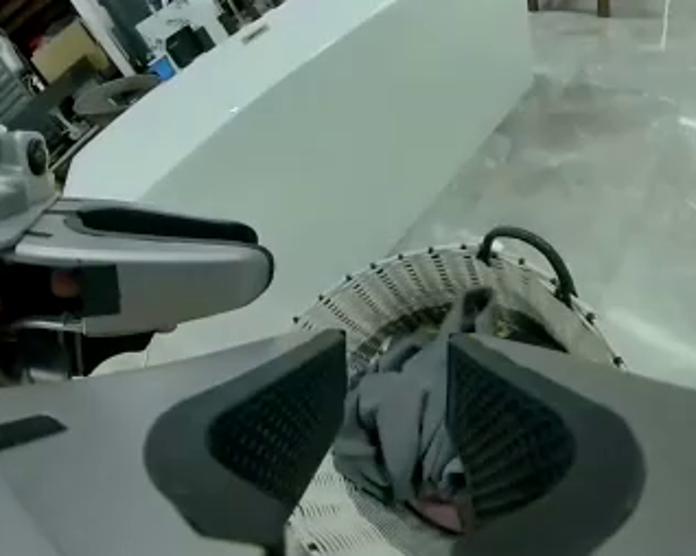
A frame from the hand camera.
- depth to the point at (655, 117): 69.8cm
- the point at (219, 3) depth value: 244.0cm
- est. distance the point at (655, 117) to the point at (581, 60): 44.9cm
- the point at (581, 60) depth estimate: 93.2cm
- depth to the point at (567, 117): 85.4cm
